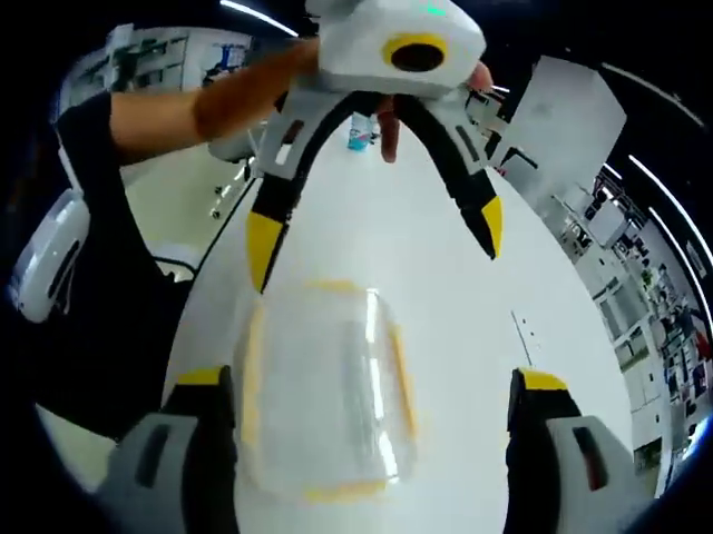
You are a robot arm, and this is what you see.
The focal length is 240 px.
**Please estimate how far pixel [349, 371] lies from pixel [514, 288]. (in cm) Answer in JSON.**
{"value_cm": 42.2}

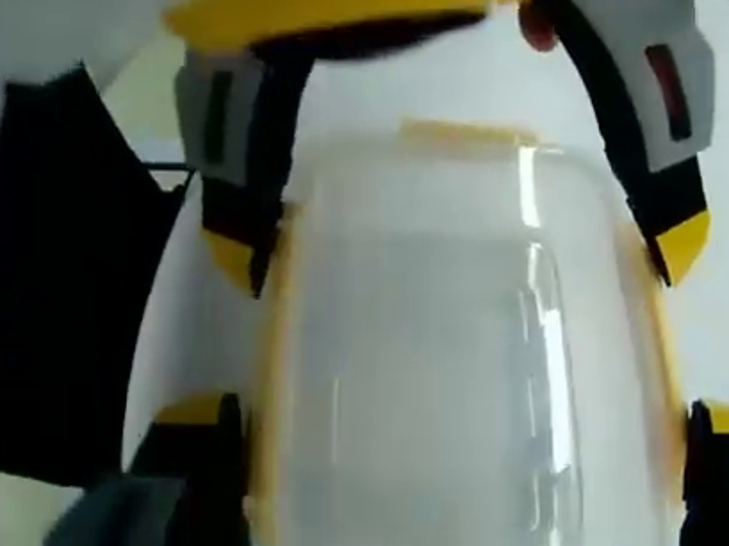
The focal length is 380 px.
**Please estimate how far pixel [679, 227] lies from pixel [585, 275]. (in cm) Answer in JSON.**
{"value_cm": 11.6}

